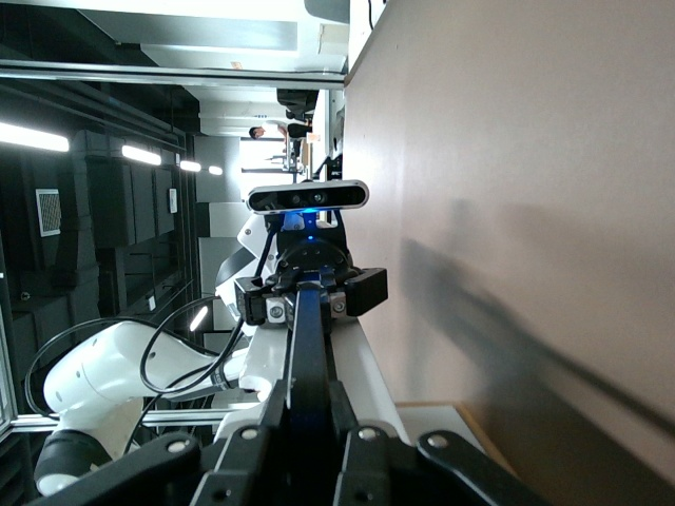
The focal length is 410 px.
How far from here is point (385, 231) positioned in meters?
0.754

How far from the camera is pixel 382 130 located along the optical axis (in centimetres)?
76.7

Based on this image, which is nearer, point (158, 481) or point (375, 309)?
point (158, 481)

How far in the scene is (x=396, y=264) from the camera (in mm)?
673

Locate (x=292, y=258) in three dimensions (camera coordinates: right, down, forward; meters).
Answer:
(-0.036, 0.003, 0.312)

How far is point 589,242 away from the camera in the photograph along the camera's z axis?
0.751 ft

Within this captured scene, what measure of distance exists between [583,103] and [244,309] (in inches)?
9.73

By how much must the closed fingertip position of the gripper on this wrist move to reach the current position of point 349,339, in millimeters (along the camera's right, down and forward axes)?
(16, -9, 77)

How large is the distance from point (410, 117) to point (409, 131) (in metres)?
0.019

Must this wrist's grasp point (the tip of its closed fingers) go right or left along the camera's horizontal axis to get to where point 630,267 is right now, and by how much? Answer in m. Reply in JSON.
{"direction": "right", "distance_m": 0.154}

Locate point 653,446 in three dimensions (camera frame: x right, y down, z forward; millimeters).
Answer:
(145, 89, 188)

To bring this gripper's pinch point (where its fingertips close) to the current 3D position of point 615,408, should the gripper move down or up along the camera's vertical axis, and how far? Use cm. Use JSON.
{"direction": "down", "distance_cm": 2.0}

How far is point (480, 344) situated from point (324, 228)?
0.578 ft

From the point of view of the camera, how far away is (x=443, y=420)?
369 millimetres

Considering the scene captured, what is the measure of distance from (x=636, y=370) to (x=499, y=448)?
0.171 m

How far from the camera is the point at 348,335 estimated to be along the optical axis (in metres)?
0.246

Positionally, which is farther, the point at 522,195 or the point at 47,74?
the point at 47,74

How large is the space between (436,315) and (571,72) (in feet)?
0.989

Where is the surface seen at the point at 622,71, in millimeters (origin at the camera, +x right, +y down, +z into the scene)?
(143, -93, 204)

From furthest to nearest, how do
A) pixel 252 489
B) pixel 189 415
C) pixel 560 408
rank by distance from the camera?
pixel 189 415 > pixel 560 408 > pixel 252 489

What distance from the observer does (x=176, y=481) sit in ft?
0.337

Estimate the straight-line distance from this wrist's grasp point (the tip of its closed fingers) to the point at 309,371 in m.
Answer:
0.021

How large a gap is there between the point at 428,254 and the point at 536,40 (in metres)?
0.273

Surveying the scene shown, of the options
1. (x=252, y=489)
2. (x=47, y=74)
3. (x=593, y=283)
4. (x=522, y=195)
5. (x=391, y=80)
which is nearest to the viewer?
(x=252, y=489)

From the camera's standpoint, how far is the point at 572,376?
24.4cm

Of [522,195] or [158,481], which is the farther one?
[522,195]

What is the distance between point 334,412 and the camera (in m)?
0.132
